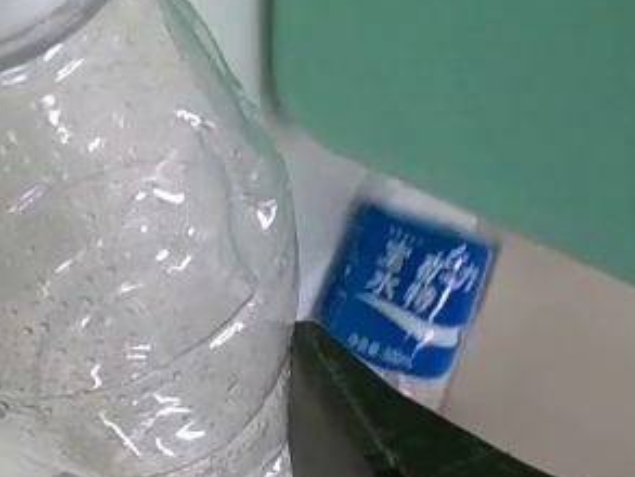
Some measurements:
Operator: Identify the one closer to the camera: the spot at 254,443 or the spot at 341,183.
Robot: spot at 254,443
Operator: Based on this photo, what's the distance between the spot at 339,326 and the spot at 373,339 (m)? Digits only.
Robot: 0.017
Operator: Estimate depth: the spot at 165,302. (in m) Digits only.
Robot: 0.113
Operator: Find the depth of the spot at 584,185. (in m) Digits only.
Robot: 0.228
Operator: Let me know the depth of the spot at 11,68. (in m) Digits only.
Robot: 0.094
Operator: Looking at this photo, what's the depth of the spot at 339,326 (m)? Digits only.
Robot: 0.408
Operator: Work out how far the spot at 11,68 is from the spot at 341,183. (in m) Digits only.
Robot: 0.283
